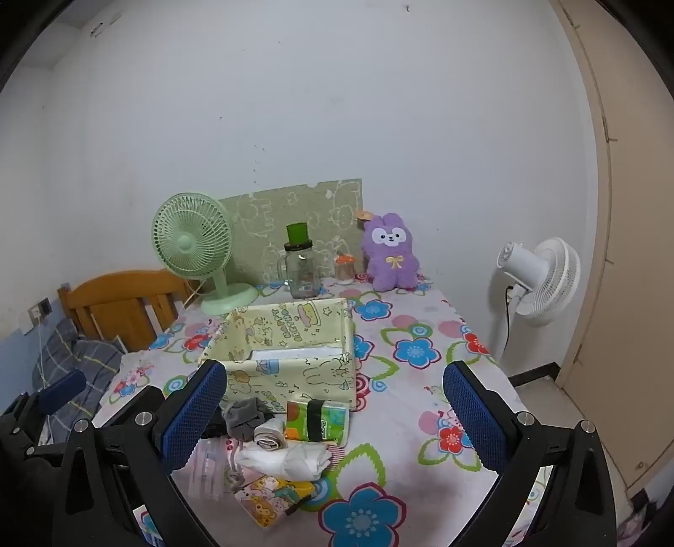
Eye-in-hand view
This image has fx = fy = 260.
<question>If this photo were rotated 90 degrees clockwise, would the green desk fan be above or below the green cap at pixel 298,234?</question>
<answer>above</answer>
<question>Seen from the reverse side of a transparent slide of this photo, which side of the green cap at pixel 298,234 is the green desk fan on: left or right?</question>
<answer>right</answer>
